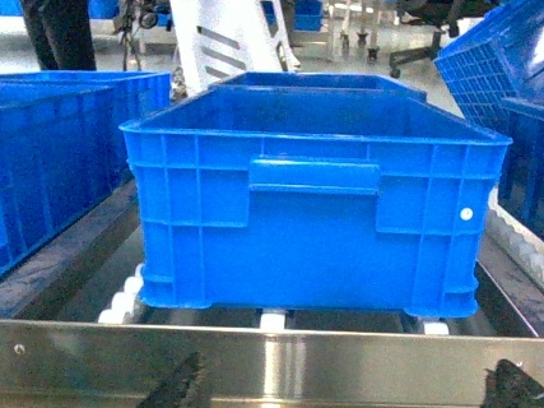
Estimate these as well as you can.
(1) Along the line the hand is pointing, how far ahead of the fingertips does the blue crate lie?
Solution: 31.3 cm more.
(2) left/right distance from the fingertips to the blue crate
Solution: My estimate is 0.5 cm to the left.
